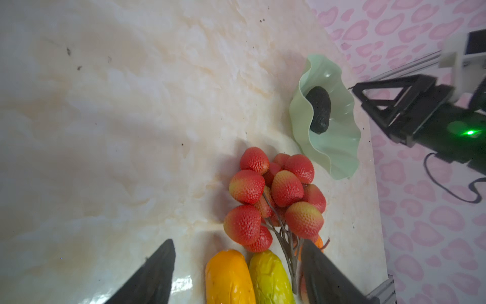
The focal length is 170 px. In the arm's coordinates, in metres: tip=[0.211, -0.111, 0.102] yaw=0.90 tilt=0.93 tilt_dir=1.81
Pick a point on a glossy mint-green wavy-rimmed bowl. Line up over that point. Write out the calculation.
Glossy mint-green wavy-rimmed bowl: pixel (331, 148)
Spot straight below the gripper: (172, 226)
Gap right in the image ~ 0.334 m
Gap up in the image ~ 0.117 m
Image right, in the arm's axes = (cos(yaw), sin(yaw)) = (cos(0.90), sin(0.90)) = (0.622, 0.783)
Image up, in the arm's axes = (-sin(yaw), cos(yaw)) = (-0.783, 0.622)
Move = gap right * image right + gap up * image up = 0.334 * (0.622, 0.783) + 0.117 * (-0.783, 0.622) = (0.116, 0.334) m
Target = tip + move = (0.211, -0.111) + (0.116, 0.334) = (0.327, 0.223) m
Distance to move = sqrt(0.116**2 + 0.334**2) = 0.354 m
Lined up before moving (within 0.02 m)? 0.354 >= 0.02, so no
